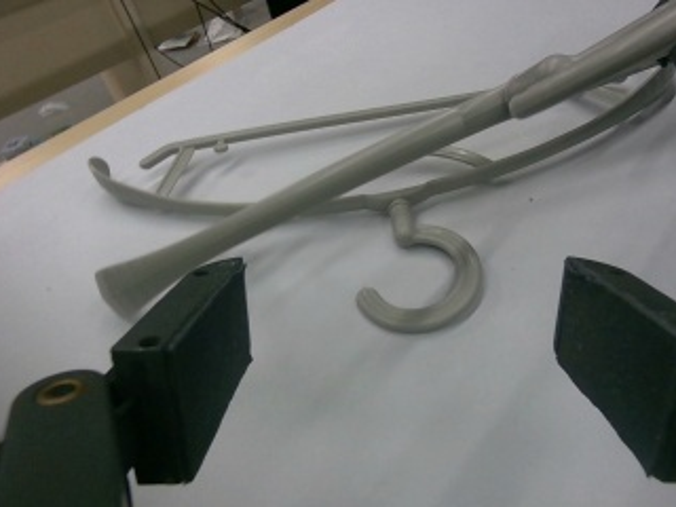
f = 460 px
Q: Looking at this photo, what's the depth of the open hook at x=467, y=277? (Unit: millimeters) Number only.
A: 222
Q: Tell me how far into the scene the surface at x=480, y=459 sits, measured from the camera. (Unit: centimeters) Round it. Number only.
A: 17
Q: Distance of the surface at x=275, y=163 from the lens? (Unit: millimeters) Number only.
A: 335
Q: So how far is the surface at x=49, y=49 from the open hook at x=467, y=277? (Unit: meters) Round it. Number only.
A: 1.63
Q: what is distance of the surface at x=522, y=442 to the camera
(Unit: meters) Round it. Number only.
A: 0.17
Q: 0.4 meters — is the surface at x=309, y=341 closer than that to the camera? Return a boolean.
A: true
